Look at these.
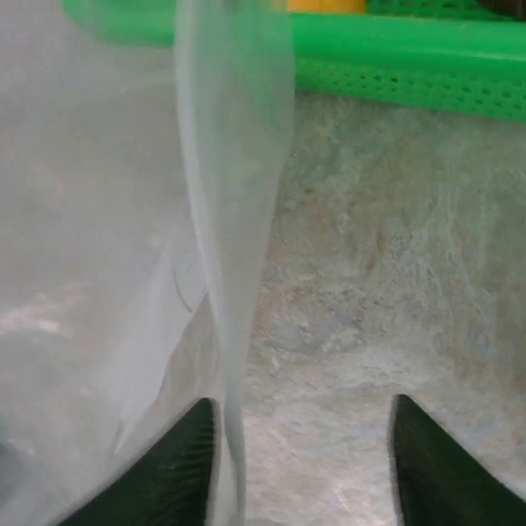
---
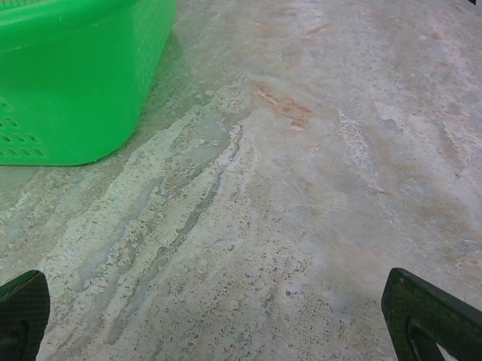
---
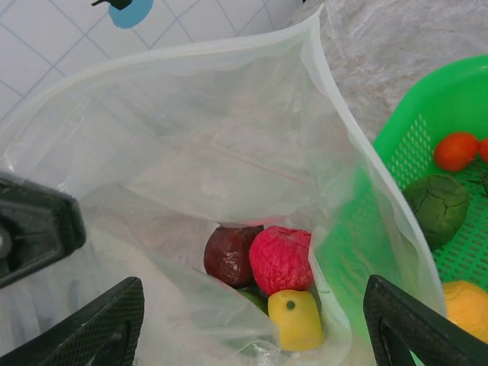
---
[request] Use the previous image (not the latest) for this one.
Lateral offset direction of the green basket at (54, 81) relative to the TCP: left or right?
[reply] For the green basket at (54, 81), it's left.
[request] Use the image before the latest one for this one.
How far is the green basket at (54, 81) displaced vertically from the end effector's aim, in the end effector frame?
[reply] Should be 41 mm up.
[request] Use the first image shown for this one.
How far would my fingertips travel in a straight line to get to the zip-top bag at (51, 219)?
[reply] 298 mm, roughly.
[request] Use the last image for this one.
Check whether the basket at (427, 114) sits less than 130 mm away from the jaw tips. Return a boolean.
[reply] false
